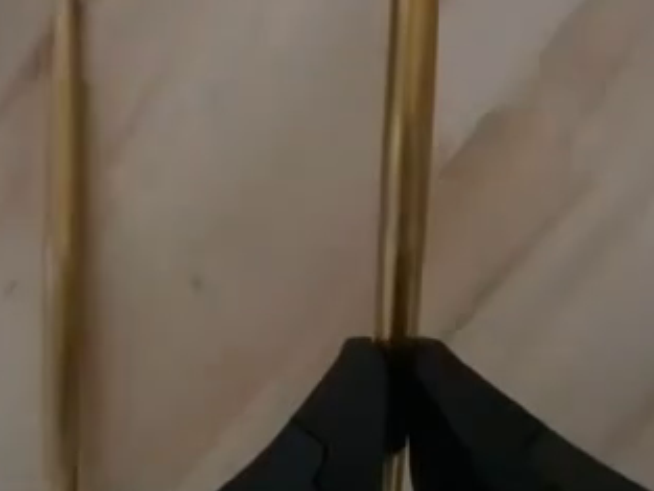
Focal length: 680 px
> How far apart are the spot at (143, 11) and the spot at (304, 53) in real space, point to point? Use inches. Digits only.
1.5
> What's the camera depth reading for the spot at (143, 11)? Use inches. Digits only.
5.9
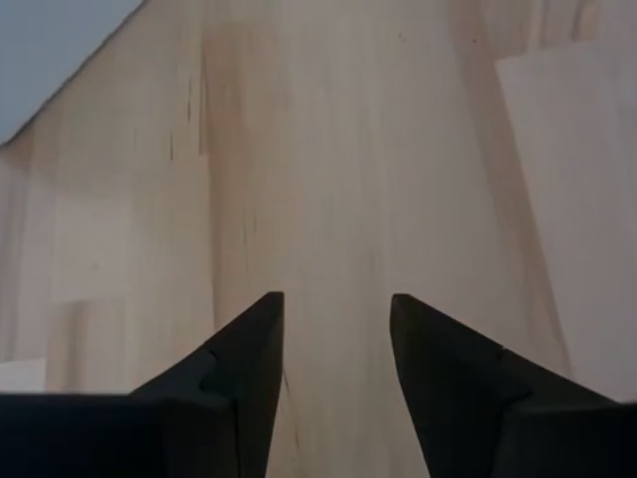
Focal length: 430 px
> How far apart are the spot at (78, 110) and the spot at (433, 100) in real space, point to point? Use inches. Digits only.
7.6
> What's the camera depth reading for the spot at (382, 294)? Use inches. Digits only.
7.0
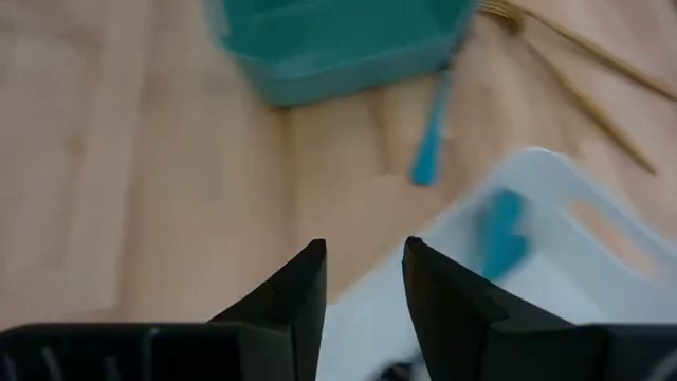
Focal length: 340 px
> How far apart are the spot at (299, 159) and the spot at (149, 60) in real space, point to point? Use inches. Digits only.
7.5
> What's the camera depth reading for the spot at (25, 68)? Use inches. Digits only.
13.4
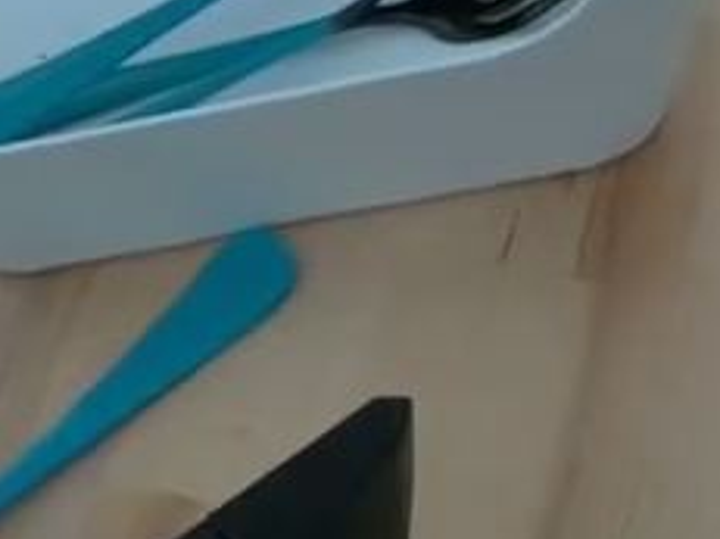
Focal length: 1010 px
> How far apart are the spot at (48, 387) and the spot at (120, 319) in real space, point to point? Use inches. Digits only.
0.8
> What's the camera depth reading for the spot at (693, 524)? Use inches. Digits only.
7.6
